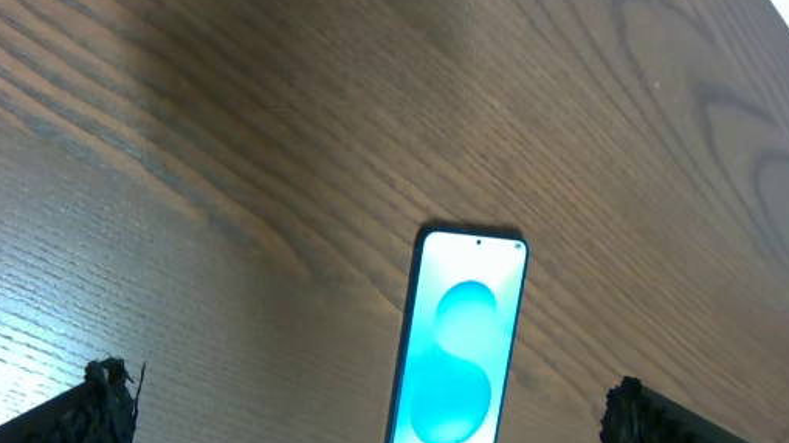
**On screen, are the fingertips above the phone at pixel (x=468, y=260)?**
No.

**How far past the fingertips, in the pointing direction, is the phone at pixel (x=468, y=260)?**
~18.2 cm.

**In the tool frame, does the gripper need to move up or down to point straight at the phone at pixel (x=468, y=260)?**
Down.

